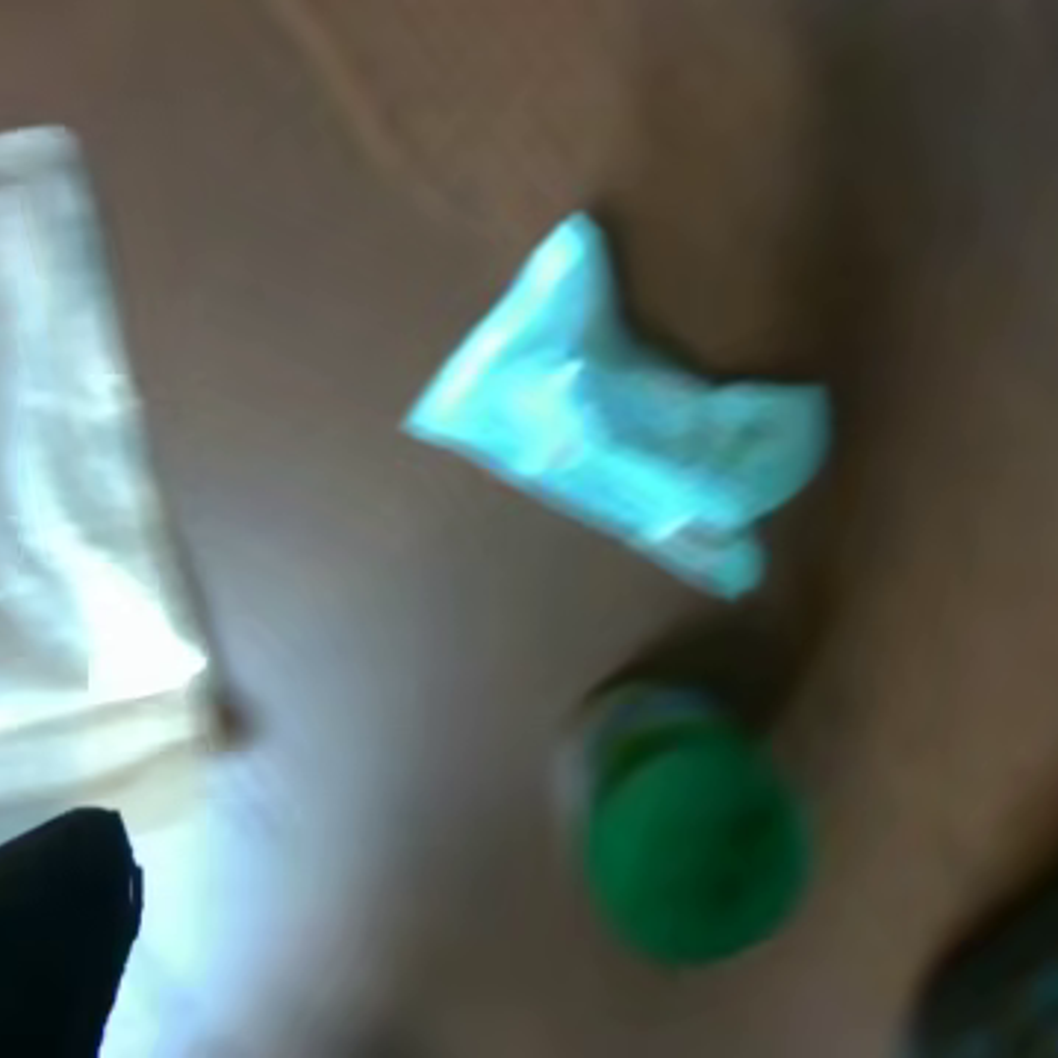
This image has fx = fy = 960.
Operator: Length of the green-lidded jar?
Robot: The length of the green-lidded jar is about 9.7 centimeters.
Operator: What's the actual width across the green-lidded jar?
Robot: Width-wise, the green-lidded jar comes in at 6.3 centimeters.
